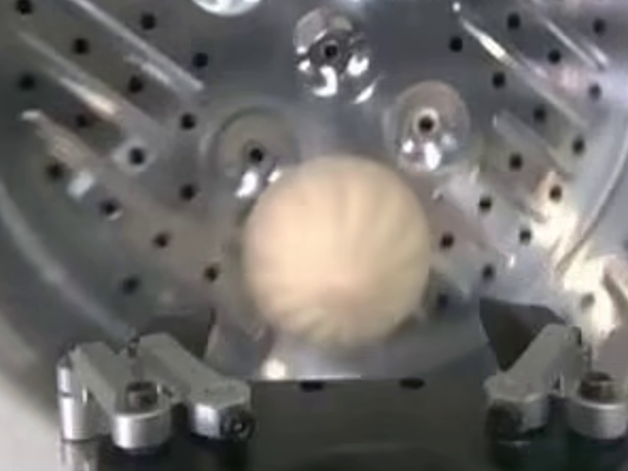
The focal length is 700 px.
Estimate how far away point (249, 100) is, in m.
0.283
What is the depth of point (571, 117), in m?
0.309
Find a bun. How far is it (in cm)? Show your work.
Location: (334, 257)
Edge pixels: (336, 155), (336, 346)
Size in pixels = 346 - 155 = 191 px
Actual size ≈ 7.1 cm
Distance = focal length · actual size / size in pixels = 700 · 7.1 / 191 = 26.0 cm
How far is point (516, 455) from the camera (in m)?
0.138
